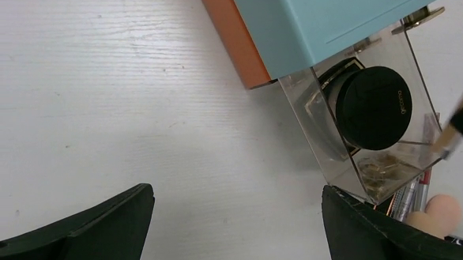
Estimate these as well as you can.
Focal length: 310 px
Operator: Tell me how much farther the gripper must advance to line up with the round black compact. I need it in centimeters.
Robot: About 9.0 centimetres
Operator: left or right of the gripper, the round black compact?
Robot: Right
